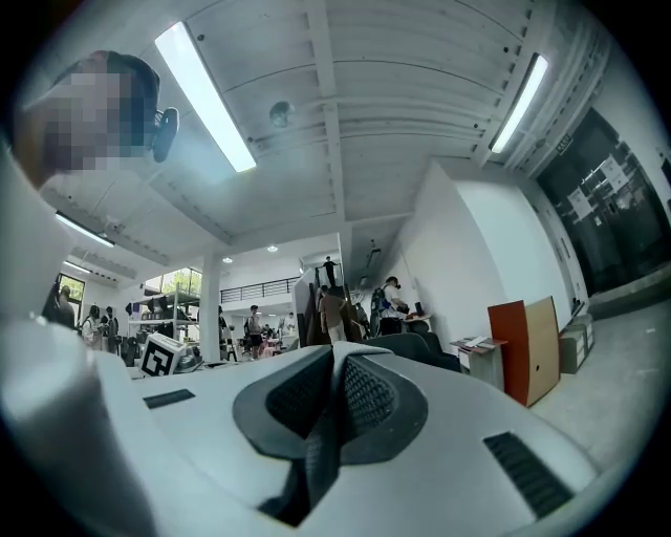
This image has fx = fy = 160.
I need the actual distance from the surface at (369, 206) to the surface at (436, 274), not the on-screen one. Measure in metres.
1.53 m
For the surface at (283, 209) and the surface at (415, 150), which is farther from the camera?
the surface at (283, 209)
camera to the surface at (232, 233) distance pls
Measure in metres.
2.53 m
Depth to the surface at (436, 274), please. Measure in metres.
2.18 m
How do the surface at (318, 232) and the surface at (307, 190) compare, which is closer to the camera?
the surface at (307, 190)
